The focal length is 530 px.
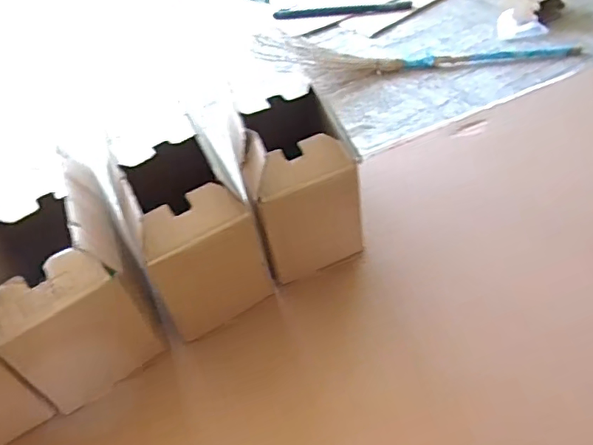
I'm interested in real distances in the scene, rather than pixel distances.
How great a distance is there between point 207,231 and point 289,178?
10.9 centimetres

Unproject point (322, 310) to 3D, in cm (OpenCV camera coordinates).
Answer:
(3.6, 12.2, 72.7)

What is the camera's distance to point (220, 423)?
0.678 meters

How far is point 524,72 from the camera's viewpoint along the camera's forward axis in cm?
234.2

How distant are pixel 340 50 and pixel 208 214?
2.126 metres

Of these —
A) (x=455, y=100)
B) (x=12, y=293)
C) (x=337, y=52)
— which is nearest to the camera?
(x=12, y=293)

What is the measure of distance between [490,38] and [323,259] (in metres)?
2.343

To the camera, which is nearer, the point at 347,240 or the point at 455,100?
the point at 347,240

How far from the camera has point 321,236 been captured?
688 mm

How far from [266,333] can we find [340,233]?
0.538 feet

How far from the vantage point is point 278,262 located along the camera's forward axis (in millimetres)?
682

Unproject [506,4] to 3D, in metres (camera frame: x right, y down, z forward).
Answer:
(1.029, -1.071, 2.561)

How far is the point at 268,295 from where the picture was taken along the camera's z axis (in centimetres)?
70.3

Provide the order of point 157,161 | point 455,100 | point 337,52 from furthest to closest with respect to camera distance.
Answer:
point 337,52, point 455,100, point 157,161

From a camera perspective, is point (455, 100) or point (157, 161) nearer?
point (157, 161)

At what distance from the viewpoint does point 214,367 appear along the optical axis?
0.687m

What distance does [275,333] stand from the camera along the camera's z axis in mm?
702

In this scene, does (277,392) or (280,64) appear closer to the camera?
(277,392)

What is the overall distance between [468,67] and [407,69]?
0.915 ft

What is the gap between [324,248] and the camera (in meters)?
0.707

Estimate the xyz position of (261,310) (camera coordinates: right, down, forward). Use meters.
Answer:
(-0.046, 0.116, 0.702)

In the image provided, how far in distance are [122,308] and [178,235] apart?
0.099m

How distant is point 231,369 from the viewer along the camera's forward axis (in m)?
0.692
